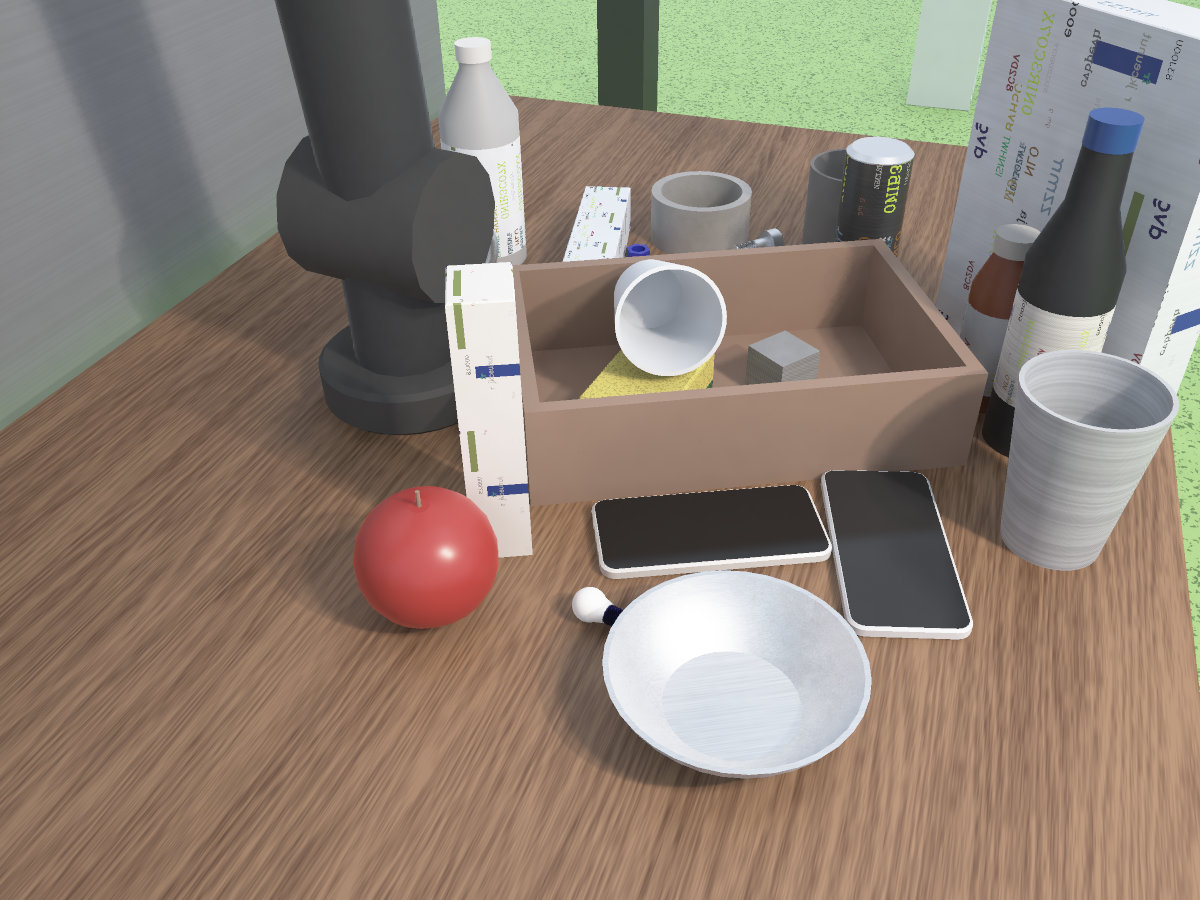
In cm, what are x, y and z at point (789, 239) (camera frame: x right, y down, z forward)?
(18.1, -20.1, 101.2)

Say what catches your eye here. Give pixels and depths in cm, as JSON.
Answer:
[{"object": "box", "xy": [490, 398], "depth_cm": 58.6}, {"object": "phone", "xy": [893, 556], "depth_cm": 64.3}]

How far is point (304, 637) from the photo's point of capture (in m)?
0.607

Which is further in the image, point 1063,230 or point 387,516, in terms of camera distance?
point 1063,230

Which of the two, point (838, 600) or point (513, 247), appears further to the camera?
point (513, 247)

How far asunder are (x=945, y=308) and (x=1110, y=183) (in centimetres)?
23.8

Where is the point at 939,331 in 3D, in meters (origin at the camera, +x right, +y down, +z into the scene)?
(0.233, -0.081, 0.726)

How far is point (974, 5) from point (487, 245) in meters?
2.632

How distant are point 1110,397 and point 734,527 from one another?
23.8 cm

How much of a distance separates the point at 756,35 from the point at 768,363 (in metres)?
3.263

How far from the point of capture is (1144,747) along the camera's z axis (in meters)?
0.539

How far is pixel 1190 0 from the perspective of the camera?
398.9cm

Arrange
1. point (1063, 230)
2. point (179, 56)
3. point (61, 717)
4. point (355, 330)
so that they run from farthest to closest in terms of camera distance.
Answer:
point (179, 56)
point (355, 330)
point (1063, 230)
point (61, 717)

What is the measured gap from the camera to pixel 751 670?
578 mm

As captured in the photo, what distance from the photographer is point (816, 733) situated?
1.749 feet

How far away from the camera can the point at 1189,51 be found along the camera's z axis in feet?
2.012

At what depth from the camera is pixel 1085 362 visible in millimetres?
633

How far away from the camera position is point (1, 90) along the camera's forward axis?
30.47 inches
